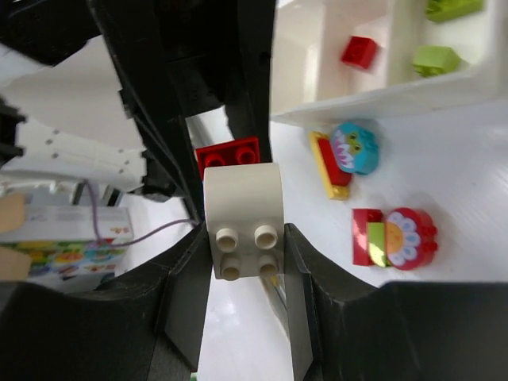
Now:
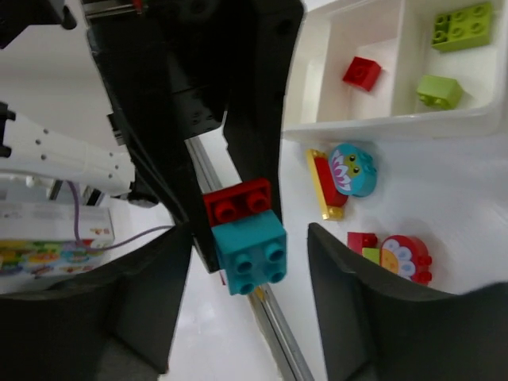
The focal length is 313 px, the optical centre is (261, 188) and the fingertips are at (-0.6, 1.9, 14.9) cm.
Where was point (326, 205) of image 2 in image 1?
[331, 185]
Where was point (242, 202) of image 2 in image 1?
[231, 155]
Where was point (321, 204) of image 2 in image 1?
[326, 184]
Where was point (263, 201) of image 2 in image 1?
[250, 154]
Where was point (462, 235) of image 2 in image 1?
[467, 204]
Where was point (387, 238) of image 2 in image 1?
[392, 211]
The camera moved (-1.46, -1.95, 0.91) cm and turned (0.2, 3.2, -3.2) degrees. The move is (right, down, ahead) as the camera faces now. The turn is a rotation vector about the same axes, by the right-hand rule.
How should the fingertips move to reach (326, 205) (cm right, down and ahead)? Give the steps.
In image 1: (331, 185)
Lens distortion: small, but the point shifts too little to triangulate reliably
Estimated depth ≈ 37.6 cm
Right of the camera = (x − centre x) × depth ÷ focal length = (326 − 261) × 37.6 ÷ 313 = 7.8 cm
Down from the camera = (y − centre y) × depth ÷ focal length = (205 − 188) × 37.6 ÷ 313 = 2.0 cm
Offset = (right, down, depth) − fingertips = (7.8, 2.0, 37.6) − (-0.6, 1.9, 14.9) = (8.4, 0.1, 22.7) cm
Between the fingers? no
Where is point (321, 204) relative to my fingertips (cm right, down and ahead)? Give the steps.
In image 1: (326, 184)
Lens distortion: small
Corrected for the turn = (326, 184) rotated by (-0.2, -3.2, 3.2) degrees = (308, 188)
Shift in y = 188 − 204 = -16 px
Pixels from centre = 188 − 188 = 0 px
Depth = (focal length × move down − pixels from centre × move ahead) ÷ shift = (313 × (-1.95) − 0 × 0.91) ÷ (-16) = (-610.35 − 0) ÷ (-16) = -610.35 ÷ (-16) = 38.1 cm
Right of the camera = (x − centre x) × depth ÷ focal length = (321 − 261) × 38.1 ÷ 313 = 7.3 cm
Down from the camera = (y − centre y) × depth ÷ focal length = (204 − 188) × 38.1 ÷ 313 = 1.9 cm
Offset = (right, down, depth) − fingertips = (7.3, 1.9, 38.1) − (-0.6, 1.9, 14.9) = (7.9, 0.0, 23.2) cm
Between the fingers? no
